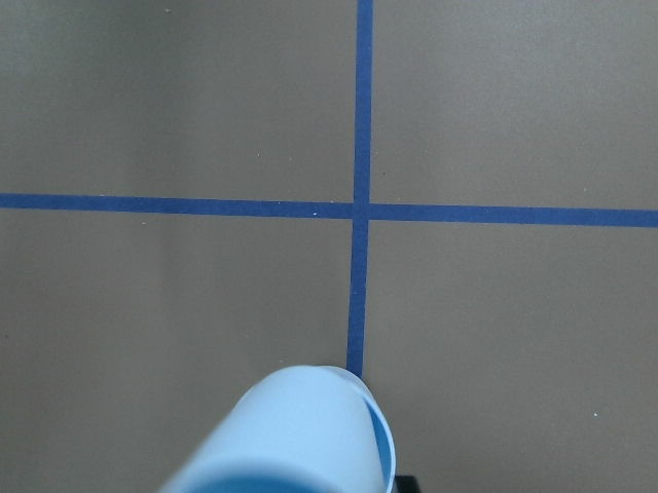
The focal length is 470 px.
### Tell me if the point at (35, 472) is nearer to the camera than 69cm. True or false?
True

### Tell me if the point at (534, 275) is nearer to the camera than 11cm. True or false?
False

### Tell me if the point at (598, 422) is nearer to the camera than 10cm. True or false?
False

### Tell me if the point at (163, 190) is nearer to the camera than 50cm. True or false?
True

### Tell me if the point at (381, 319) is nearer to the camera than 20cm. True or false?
False

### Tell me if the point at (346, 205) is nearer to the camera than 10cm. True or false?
False

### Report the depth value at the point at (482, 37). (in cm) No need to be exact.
Around 29cm

